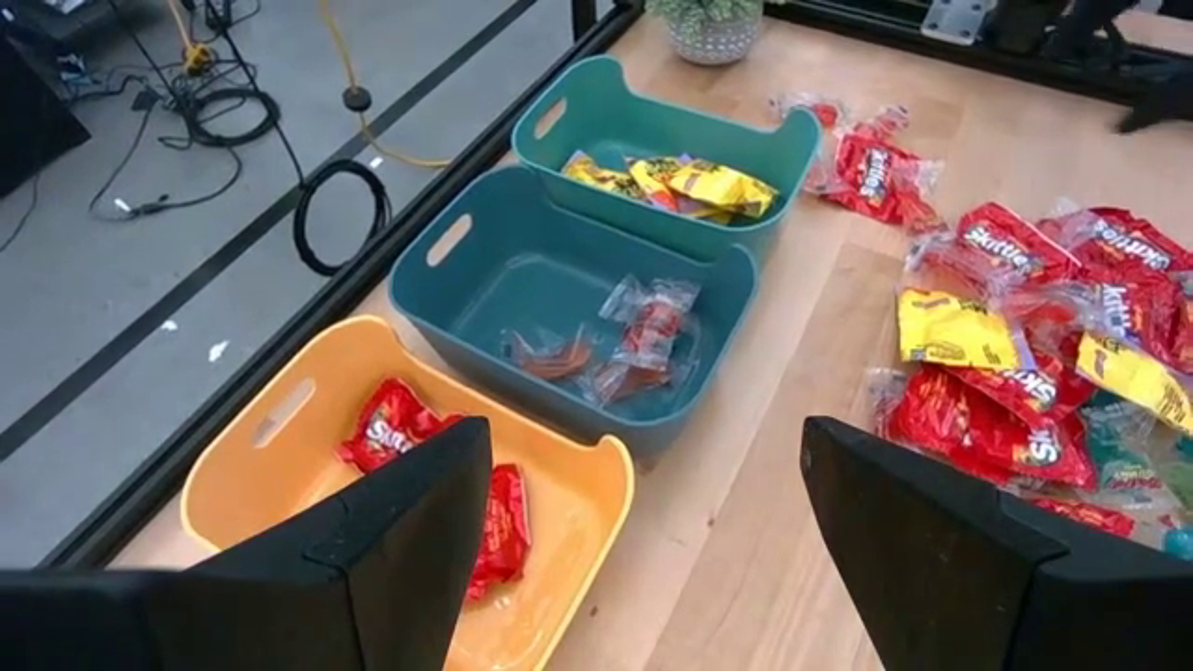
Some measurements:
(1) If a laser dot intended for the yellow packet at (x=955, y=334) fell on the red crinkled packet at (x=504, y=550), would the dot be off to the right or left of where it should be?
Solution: left
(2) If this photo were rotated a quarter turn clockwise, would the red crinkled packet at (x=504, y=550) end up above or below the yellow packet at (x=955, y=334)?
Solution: above
